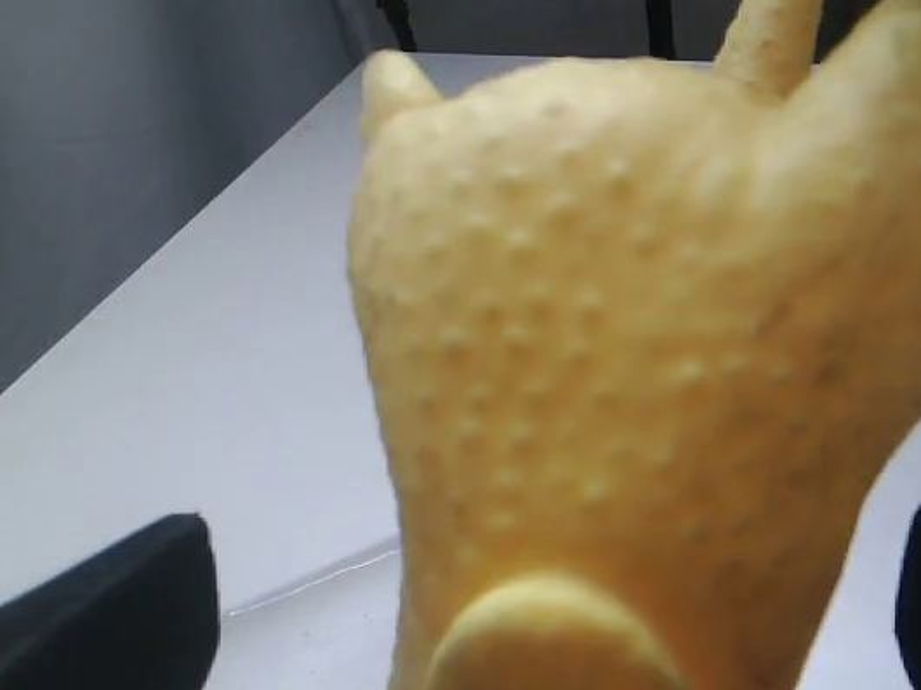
Input: Tell me the sideways offset of the chicken relative to the end effector. A rough figure will do. Write numbers in words.
Output: right by nine millimetres
Input: Gripper frame: the chicken's up/down offset from the tool axis? A rough figure will do. Write numbers in words.
Output: up by fifty-one millimetres
